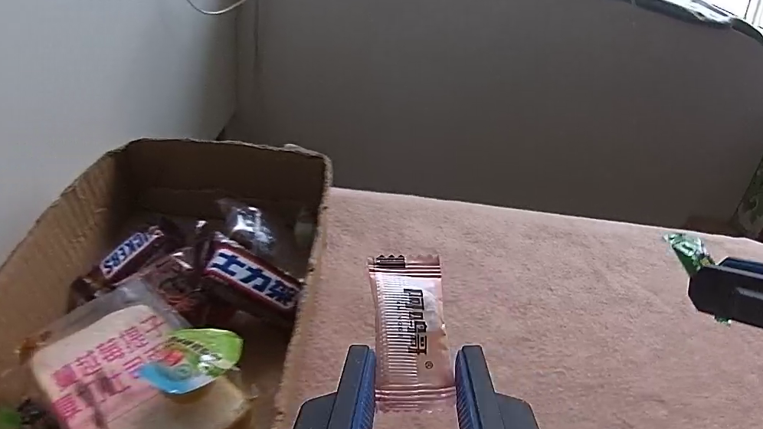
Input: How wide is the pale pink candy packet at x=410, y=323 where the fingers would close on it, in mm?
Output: That'd be about 20 millimetres.
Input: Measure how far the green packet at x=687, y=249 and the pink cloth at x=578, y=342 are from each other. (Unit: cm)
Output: I'd say 13.7 centimetres.
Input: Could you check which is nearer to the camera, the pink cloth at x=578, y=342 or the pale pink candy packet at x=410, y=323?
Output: The pale pink candy packet is closer.
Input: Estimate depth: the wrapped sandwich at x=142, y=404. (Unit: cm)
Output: It's about 16.5 centimetres away.
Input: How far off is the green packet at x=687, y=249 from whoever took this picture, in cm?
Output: About 17.2 centimetres from the camera.
